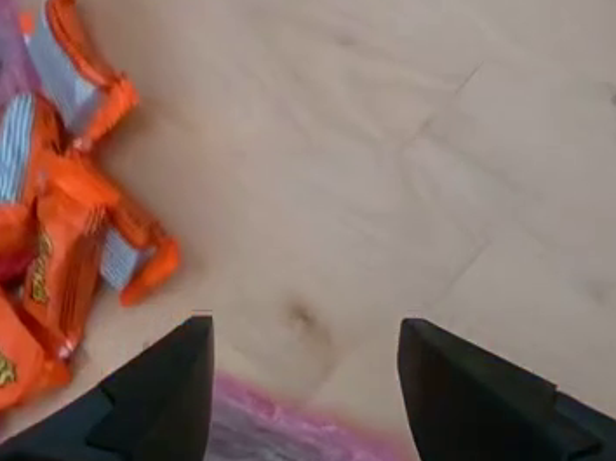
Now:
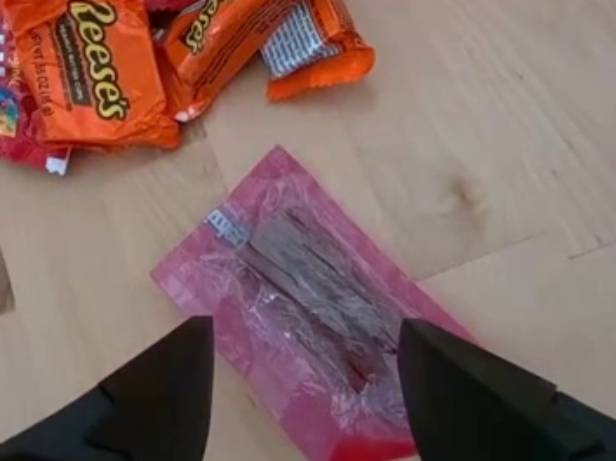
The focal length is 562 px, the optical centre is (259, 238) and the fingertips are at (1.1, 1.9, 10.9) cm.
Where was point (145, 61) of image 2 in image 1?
[13, 325]
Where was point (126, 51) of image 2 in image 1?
out of view
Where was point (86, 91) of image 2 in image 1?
out of view
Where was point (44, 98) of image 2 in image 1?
out of view
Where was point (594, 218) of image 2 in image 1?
[411, 288]
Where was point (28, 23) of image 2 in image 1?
out of view
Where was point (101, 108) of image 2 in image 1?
out of view
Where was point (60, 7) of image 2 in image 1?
out of view
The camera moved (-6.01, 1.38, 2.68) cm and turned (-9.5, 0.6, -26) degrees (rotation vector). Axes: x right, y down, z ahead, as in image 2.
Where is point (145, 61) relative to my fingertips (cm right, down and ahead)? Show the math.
Same point in image 1: (13, 325)
Lens distortion: small
With the camera's turn undone = (13, 325) rotated by (9.5, -0.6, 26) degrees = (12, 116)
Parallax in x = 12 - 145 = -133 px
Pixels from centre = 12 - 259 = -247 px
Depth = (focal length × move right - pixels from centre × move ahead) / parallax = (562 × (-6.01) - (-247) × 2.68) / (-133) = (-3377.62 - (-661.96)) / (-133) = -2715.66 / (-133) = 20.4 cm
Right of the camera = (x - centre x) × depth / focal length = (145 - 259) × 20.4 / 562 = -4.1 cm
Down from the camera = (y - centre y) × depth / focal length = (61 - 238) × 20.4 / 562 = -6.4 cm
From the fingertips = (right, down, depth) - fingertips = (-4.1, -6.4, 20.4) - (1.1, 1.9, 10.9) = (-5.2, -8.3, 9.5) cm
Between the fingers? no
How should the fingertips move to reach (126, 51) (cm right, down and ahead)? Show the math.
Same point in image 1: out of view, so can't triangulate
Estimated depth ≈ 20.3 cm
Right of the camera = (x - centre x) × depth / focal length = (126 - 259) × 20.3 / 562 = -4.8 cm
Down from the camera = (y - centre y) × depth / focal length = (51 - 238) × 20.3 / 562 = -6.8 cm
From the fingertips = (right, down, depth) - fingertips = (-4.8, -6.8, 20.3) - (1.1, 1.9, 10.9) = (-5.9, -8.7, 9.4) cm
Between the fingers? no
